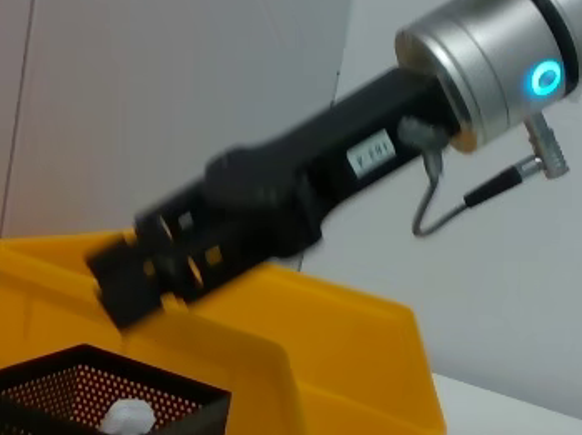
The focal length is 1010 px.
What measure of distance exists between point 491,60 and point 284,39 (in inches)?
16.38

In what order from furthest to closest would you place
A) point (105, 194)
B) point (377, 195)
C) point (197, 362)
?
1. point (377, 195)
2. point (105, 194)
3. point (197, 362)

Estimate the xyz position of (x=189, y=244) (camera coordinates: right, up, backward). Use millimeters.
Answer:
(-40, -10, -397)

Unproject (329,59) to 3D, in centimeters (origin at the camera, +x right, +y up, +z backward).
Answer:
(3.3, 13.6, -87.4)

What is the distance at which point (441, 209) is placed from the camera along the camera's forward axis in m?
0.872

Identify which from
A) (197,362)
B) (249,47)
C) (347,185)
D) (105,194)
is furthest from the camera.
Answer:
(249,47)

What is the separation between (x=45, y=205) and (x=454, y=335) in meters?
0.418

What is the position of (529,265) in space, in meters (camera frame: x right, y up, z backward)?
(0.200, -0.041, -0.846)

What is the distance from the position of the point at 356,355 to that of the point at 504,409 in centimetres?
29.1

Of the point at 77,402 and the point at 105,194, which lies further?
the point at 105,194

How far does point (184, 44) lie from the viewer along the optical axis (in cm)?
67.2

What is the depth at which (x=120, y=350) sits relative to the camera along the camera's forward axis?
18.99 inches

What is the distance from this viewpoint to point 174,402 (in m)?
0.405

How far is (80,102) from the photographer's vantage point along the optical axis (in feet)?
1.941

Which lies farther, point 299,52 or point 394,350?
point 299,52

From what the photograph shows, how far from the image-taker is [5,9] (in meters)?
0.525

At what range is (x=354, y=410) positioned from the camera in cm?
55.6

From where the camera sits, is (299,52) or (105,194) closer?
(105,194)

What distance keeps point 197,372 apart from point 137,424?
12.2 centimetres

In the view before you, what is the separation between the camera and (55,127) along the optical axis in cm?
57.8

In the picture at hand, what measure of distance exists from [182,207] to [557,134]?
0.505 m

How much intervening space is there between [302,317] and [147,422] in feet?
0.775

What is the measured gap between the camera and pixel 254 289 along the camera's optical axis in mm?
585
